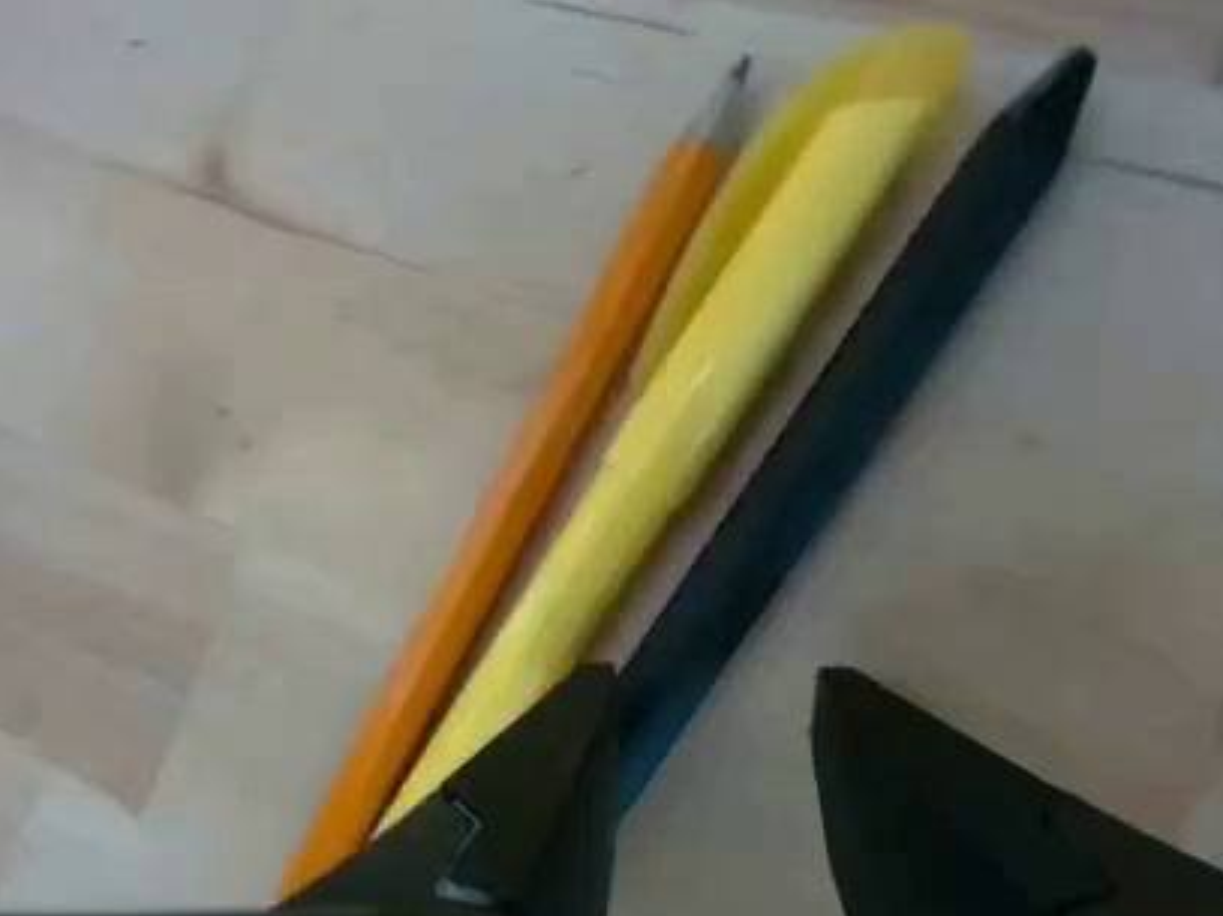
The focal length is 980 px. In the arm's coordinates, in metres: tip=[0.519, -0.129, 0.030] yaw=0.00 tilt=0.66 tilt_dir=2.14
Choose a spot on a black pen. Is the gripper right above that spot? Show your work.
Black pen: pixel (860, 409)
Going straight down, the gripper lands at: (738, 707)
Gap right in the picture ≈ 0.017 m
Gap up in the picture ≈ 0.034 m
Picture right, in the arm's axes = (cos(yaw), sin(yaw)) = (cos(0.00), sin(0.00)) = (1.000, 0.000)
Picture up, in the arm's axes = (-sin(yaw), cos(yaw)) = (0.000, 1.000)
Move = gap right · picture right + gap up · picture up = 0.017 · (1.000, 0.000) + 0.034 · (0.000, 1.000) = (0.017, 0.034) m
New position = tip + move = (0.519, -0.129) + (0.017, 0.034) = (0.536, -0.095) m
Distance to move = √(0.017² + 0.034²) = 0.038 m
Lined up (within 0.02 m)? 0.038 ≥ 0.02, so no
